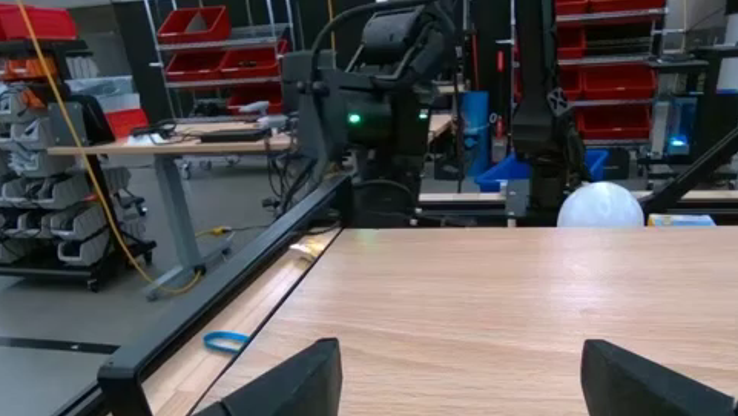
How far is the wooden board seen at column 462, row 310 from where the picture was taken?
about 219 millimeters

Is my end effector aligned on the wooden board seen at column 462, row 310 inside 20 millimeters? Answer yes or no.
no

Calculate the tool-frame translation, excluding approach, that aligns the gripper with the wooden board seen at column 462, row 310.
8 millimeters to the right, 32 millimeters down

